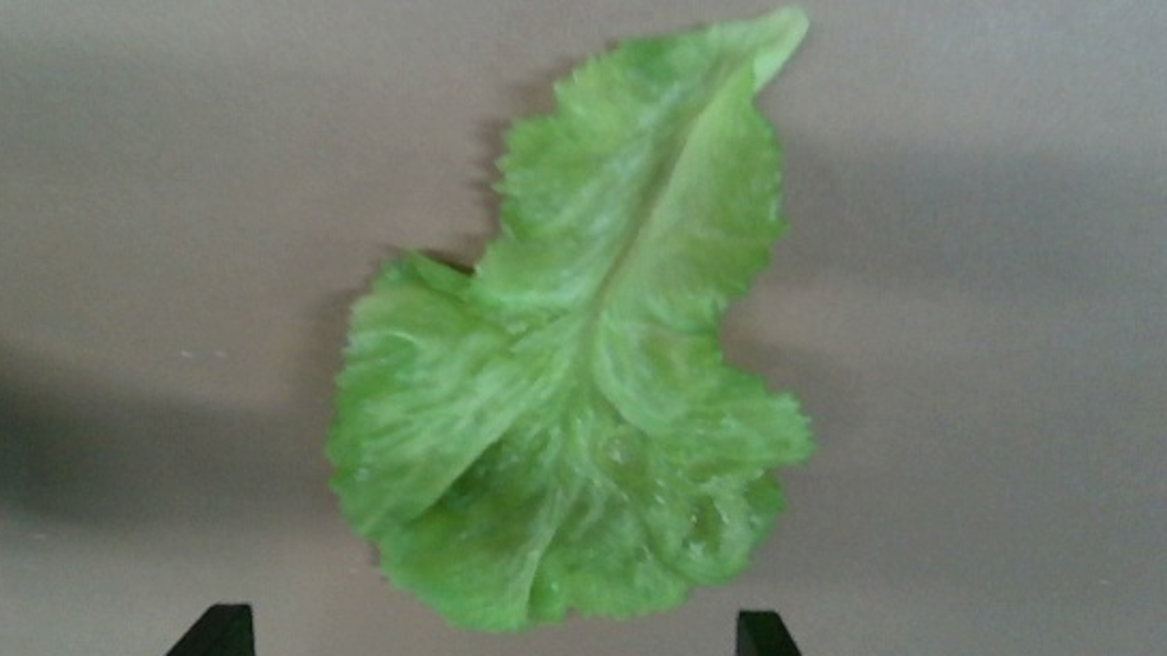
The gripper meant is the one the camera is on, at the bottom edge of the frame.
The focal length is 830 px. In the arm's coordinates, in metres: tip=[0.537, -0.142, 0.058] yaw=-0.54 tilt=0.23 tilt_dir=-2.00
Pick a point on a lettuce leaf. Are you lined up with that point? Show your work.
Lettuce leaf: pixel (548, 447)
Going straight down, the gripper lands at: (507, 499)
Gap right in the picture ≈ 0.011 m
Gap up in the picture ≈ 0.014 m
Picture right, in the arm's axes = (cos(yaw), sin(yaw)) = (cos(-0.54), sin(-0.54)) = (0.858, -0.514)
Picture up, in the arm's axes = (-sin(yaw), cos(yaw)) = (0.514, 0.858)
Move = gap right × picture right + gap up × picture up = 0.011 × (0.858, -0.514) + 0.014 × (0.514, 0.858) = (0.017, 0.006) m
Target = tip + move = (0.537, -0.142) + (0.017, 0.006) = (0.554, -0.136) m
Distance to move = √(0.017² + 0.006²) = 0.018 m
Lined up (within 0.02 m)? 0.018 < 0.02, so yes
